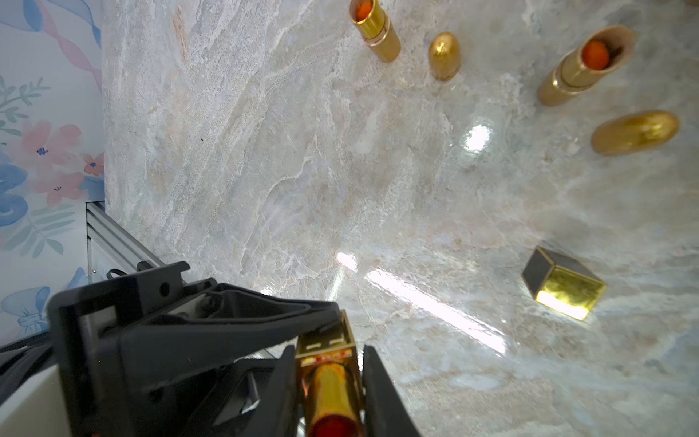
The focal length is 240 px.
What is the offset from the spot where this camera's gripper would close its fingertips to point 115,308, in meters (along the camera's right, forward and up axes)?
(-0.093, 0.008, 0.015)

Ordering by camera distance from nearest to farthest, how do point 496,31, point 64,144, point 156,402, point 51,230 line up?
point 156,402
point 496,31
point 64,144
point 51,230

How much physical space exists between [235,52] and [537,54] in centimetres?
26.3

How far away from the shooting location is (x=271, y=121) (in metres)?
0.251

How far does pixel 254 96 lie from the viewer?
10.08 inches

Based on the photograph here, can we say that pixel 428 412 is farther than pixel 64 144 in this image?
No

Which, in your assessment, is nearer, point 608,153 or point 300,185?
point 608,153

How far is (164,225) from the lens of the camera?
37.6 centimetres

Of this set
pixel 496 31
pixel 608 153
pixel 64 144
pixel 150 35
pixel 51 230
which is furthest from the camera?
pixel 51 230

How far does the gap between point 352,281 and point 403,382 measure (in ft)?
0.322

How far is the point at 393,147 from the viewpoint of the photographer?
19.9 cm

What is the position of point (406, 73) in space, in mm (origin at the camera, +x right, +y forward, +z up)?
(55, 187, 104)

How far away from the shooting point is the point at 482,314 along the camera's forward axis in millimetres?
188

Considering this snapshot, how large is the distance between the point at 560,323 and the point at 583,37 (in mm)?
167

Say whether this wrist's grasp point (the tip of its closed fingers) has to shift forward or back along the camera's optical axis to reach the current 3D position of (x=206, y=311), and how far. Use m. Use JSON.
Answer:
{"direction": "forward", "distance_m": 0.031}

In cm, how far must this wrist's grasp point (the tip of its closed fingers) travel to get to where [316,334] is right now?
1.1

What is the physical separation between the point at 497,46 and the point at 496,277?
5.81 inches

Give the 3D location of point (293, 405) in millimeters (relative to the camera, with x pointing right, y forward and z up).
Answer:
(-11, 67, -48)

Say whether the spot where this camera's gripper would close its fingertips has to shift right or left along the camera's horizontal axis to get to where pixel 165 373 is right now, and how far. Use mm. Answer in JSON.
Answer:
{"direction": "left", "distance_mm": 62}

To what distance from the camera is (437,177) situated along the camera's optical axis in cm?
18.8

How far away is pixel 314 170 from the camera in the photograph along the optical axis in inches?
9.33

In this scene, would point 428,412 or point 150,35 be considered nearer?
point 428,412

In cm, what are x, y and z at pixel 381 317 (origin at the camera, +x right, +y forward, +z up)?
(4.4, 22.8, -8.6)

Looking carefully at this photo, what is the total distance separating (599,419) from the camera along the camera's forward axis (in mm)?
165

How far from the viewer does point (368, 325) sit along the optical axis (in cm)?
23.6

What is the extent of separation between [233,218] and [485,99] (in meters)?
0.274

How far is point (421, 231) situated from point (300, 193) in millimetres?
121
